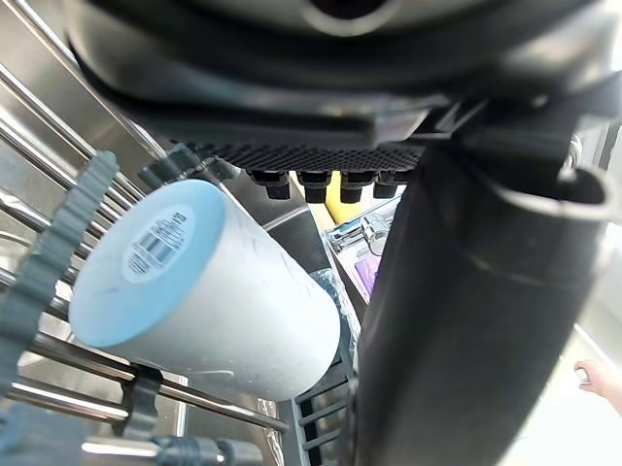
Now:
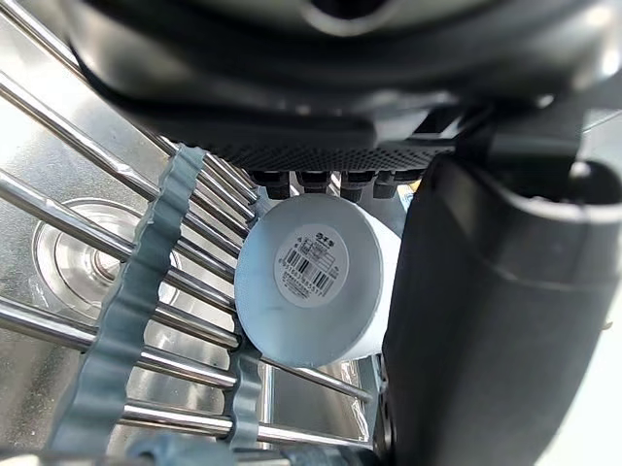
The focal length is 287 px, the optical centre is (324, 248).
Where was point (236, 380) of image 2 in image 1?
[128, 413]
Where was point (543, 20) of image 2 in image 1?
on the gripper
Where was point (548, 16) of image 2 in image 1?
on the gripper
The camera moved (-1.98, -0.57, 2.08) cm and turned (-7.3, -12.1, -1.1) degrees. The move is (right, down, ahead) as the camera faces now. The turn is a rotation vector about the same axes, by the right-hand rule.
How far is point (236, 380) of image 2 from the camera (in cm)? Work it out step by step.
Match in image 1: (128, 413)
Lens distortion: small
With the camera's turn undone = (128, 413) rotated by (7.3, 12.1, 1.1) degrees = (212, 351)
Disparity in y = 351 - 380 = -29 px
Pixels from centre = 351 - 248 = 103 px
Depth = (focal length * move down - pixels from centre * move ahead) / disparity = (287 * (-0.57) - 103 * 2.08) / (-29) = (-163.59 - 214.24) / (-29) = -377.83 / (-29) = 13.0 cm
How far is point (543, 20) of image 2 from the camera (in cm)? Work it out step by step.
Match in image 1: it moves with the camera, so can't triangulate
Depth by eye ≈ 3.7 cm
